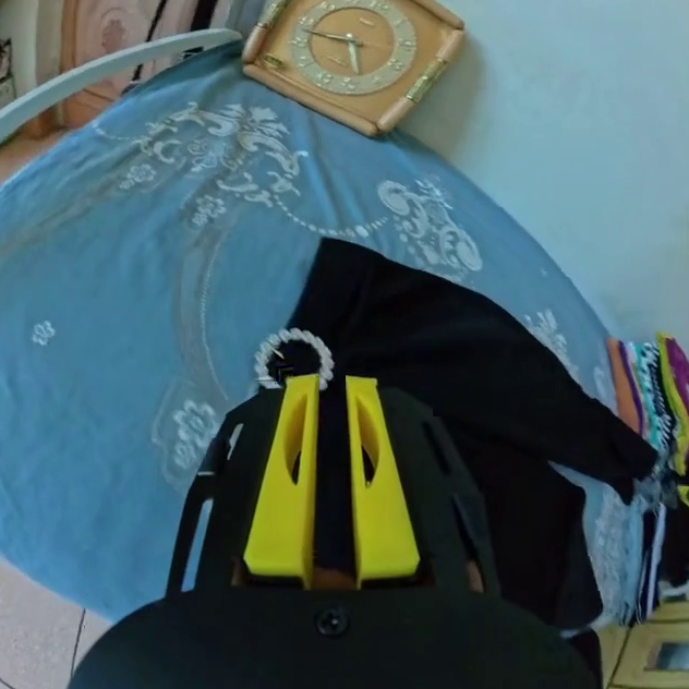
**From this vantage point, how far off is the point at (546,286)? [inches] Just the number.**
28.9

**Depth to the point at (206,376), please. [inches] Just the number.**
10.5

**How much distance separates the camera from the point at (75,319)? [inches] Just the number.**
8.8

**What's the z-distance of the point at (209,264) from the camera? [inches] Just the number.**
12.5

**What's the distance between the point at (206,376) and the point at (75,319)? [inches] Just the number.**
5.8

